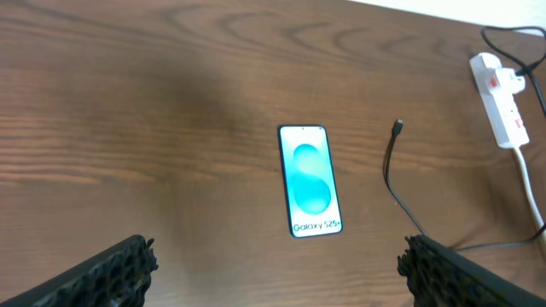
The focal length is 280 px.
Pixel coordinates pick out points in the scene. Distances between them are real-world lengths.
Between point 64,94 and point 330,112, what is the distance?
364 mm

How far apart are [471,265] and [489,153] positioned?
0.582m

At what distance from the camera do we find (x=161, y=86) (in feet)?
1.233

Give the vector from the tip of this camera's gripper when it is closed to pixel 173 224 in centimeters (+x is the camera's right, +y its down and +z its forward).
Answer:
(-11.9, 5.0, 23.2)

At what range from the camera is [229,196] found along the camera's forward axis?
0.357 m

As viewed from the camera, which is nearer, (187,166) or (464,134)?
(187,166)

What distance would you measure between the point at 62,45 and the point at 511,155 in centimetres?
78.1

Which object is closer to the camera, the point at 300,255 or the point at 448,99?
the point at 300,255

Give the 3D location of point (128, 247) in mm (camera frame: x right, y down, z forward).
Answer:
(-46, 29, 86)

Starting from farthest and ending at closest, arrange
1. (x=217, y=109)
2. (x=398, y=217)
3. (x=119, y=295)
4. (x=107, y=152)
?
1. (x=398, y=217)
2. (x=217, y=109)
3. (x=107, y=152)
4. (x=119, y=295)

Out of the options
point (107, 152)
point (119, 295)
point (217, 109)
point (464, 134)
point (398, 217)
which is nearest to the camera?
point (119, 295)

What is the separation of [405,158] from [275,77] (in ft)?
0.830

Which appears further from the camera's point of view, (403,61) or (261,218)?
(403,61)

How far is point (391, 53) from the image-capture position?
0.533 meters

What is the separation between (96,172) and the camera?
1.051 ft

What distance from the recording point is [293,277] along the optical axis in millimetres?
349

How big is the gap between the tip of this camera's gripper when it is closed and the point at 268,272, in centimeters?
27.2

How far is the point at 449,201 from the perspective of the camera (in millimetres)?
461

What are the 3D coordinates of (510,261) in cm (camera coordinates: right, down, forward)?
(39.4, 18.0, 45.9)

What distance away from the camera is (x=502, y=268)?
1.475 ft

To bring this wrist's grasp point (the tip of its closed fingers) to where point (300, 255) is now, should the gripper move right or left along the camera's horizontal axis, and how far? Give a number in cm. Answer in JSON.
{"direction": "right", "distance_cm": 3.4}

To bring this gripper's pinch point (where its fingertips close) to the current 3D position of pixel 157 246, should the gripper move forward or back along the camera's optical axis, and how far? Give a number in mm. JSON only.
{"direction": "forward", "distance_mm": 221}

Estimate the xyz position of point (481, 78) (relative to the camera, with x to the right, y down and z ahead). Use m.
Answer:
(0.430, -0.158, 0.571)

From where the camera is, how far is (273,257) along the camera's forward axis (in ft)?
1.146

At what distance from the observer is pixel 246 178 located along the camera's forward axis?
371 millimetres

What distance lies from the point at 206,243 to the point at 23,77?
0.974ft

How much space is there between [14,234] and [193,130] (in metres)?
0.213
